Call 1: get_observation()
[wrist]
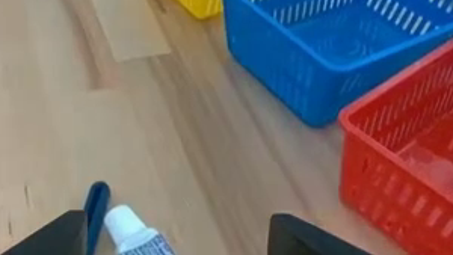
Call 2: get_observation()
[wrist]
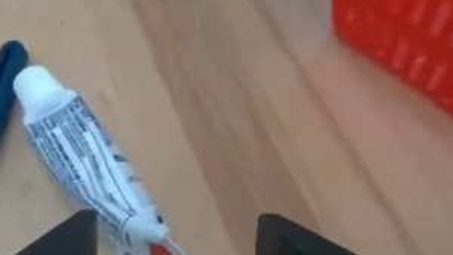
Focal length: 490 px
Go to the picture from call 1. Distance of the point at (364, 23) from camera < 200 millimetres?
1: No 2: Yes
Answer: 1
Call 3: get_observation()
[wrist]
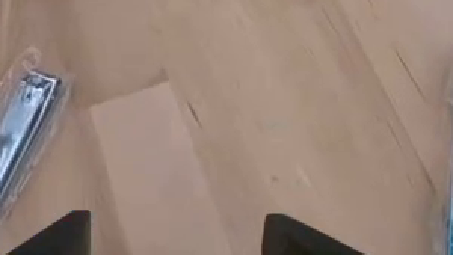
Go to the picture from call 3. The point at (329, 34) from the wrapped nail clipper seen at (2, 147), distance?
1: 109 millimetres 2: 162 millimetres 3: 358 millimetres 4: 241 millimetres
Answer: 2
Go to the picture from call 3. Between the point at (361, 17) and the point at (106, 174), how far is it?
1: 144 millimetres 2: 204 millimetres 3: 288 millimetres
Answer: 1
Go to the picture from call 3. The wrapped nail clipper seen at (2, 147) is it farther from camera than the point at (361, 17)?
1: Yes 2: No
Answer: 2
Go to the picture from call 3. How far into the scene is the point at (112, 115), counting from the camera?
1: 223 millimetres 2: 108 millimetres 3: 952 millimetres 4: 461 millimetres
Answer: 1
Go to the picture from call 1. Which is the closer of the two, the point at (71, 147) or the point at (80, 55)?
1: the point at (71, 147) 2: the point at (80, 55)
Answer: 1
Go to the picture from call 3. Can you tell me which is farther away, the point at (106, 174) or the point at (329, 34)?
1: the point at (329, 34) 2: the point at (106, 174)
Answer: 1
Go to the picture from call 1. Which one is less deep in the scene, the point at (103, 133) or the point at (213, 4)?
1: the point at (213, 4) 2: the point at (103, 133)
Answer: 2
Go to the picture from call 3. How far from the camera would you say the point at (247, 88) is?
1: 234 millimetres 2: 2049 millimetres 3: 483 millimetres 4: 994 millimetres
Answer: 1
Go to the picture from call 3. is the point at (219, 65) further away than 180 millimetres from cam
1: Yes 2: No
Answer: 1
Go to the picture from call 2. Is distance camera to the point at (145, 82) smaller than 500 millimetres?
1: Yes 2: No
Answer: 1
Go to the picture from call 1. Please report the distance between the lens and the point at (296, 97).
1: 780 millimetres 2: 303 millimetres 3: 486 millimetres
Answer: 2
